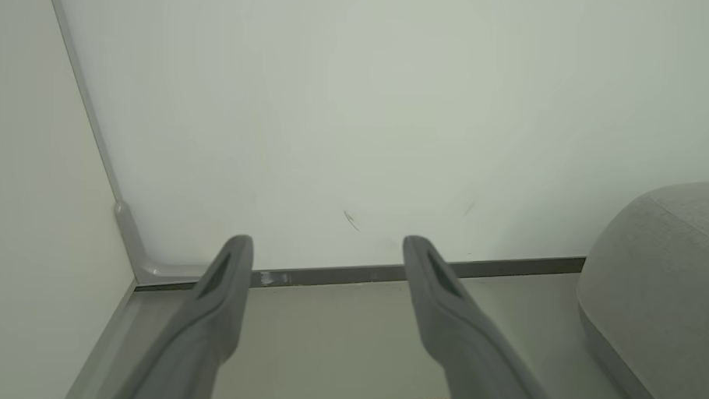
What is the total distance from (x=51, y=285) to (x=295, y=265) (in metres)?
0.48

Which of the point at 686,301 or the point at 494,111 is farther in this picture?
the point at 494,111

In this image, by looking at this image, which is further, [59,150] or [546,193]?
[546,193]

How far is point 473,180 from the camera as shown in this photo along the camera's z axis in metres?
0.84

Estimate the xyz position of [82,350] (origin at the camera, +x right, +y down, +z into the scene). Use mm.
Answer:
(-470, 262, 628)

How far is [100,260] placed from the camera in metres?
0.70

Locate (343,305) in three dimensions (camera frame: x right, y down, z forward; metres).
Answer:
(-0.025, 0.239, 0.856)

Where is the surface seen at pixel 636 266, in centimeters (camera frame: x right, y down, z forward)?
(42.0, 9.9, 57.8)

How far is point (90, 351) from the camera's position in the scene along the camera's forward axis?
654mm

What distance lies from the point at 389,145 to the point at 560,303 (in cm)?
52.0

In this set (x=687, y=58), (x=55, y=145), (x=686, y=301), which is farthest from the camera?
(x=687, y=58)

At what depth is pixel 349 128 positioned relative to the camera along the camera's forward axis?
2.506 ft

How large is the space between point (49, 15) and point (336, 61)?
1.622 feet

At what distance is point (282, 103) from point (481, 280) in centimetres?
62.0

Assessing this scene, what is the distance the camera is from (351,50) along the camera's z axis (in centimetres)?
69.5

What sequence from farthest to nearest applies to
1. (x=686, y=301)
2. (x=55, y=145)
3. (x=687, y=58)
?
(x=687, y=58) > (x=55, y=145) > (x=686, y=301)

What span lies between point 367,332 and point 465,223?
0.33 meters

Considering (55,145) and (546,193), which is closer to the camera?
(55,145)

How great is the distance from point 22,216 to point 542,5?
910mm

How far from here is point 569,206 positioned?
88.2 centimetres

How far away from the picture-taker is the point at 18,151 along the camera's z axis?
0.52m

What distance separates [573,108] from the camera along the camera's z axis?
77.2 centimetres

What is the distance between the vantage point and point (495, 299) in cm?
87.7
